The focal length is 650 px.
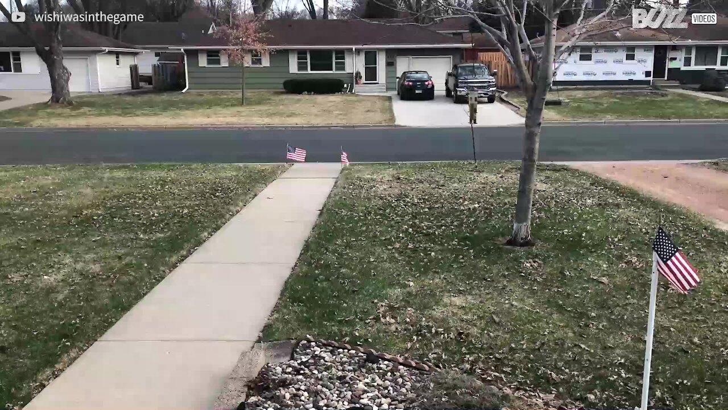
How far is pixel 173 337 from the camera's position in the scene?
516cm

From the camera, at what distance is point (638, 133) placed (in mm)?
19594

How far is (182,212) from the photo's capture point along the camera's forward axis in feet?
31.4

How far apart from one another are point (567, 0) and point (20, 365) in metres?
6.31

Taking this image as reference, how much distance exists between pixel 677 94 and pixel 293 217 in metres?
27.2

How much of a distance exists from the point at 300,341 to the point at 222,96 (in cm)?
2978

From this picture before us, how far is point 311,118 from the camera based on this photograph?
24.3 metres

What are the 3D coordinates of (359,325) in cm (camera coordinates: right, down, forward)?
(-4, 100, 538)

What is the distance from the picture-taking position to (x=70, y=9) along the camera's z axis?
65.7m

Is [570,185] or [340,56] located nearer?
[570,185]

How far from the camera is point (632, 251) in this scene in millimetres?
7332

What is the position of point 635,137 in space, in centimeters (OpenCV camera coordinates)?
(775, -193, 1858)

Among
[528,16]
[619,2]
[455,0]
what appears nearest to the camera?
[619,2]

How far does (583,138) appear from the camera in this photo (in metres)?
18.3

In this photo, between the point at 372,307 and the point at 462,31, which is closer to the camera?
the point at 372,307

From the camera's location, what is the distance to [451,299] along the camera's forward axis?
19.6ft

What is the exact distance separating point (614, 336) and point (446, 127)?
1717 centimetres

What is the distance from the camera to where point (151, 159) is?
50.0 ft

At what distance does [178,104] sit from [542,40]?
64.4ft

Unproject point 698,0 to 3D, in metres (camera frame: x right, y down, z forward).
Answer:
(4.46, -2.73, 8.66)

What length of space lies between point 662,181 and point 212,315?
9111mm

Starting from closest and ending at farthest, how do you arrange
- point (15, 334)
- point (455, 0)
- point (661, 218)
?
point (15, 334) < point (661, 218) < point (455, 0)

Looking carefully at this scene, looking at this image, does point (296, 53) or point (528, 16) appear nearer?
point (296, 53)
